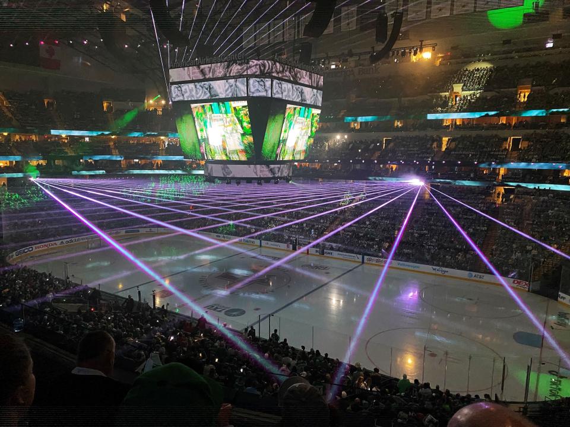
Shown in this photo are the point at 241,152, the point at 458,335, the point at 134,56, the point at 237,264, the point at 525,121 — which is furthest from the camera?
the point at 134,56

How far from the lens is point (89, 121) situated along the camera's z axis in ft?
129

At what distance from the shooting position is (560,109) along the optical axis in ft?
89.0

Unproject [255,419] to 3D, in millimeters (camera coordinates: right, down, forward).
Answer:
(-253, 1742, 3191)

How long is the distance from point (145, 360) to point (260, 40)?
31351 mm

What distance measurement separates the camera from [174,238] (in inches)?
1195

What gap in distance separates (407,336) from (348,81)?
33.5 m

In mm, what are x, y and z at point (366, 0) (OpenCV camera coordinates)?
(6049, -15932, 28219)

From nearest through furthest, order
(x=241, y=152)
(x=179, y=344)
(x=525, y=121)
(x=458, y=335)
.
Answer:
(x=179, y=344), (x=458, y=335), (x=241, y=152), (x=525, y=121)

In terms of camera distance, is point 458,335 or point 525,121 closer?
point 458,335

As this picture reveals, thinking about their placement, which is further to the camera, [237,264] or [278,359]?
[237,264]

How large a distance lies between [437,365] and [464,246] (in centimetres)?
1265

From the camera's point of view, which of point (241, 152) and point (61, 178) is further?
point (61, 178)

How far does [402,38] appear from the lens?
35906mm

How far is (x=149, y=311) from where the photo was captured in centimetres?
1298

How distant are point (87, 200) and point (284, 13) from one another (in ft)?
68.3

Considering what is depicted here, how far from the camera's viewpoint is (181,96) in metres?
16.8

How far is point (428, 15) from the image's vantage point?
110 feet

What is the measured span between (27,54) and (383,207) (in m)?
34.9

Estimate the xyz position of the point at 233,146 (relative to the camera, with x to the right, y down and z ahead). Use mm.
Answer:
(-2293, -2948, 16688)

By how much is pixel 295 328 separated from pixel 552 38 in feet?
109

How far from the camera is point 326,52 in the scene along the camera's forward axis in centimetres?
3912

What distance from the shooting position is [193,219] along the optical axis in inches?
1298
